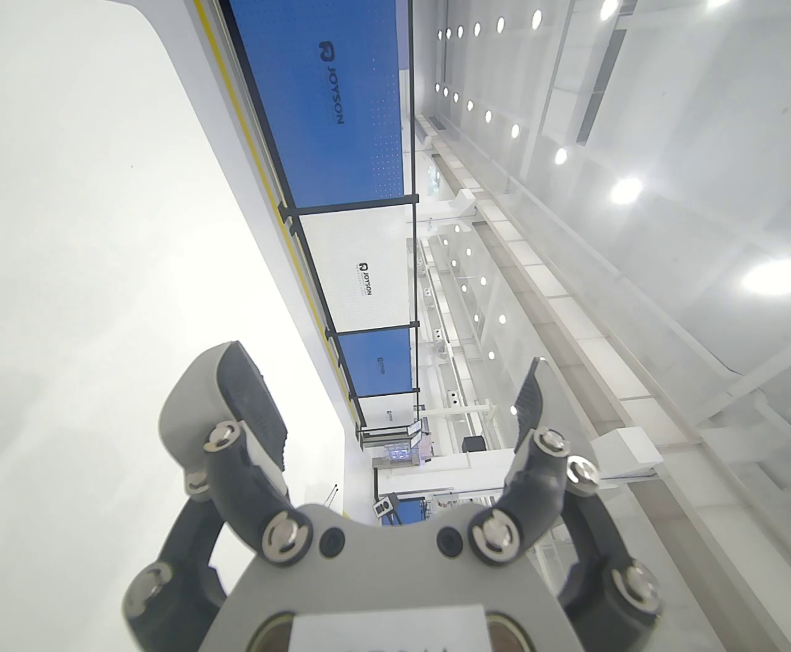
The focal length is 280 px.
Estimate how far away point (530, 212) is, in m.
4.46
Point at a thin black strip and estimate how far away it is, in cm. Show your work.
Pixel: (405, 200)
Edge pixels: (285, 213), (418, 198)
Apparent span = sqrt((418 - 285)^2 + (213 - 198)^2) = 134 px
True span: about 103.3 cm
Distance from the camera = focal length * true span / apparent span = 280 * 103.3 / 134 = 215.9 cm
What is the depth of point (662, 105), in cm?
231.8
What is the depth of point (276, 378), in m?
0.48
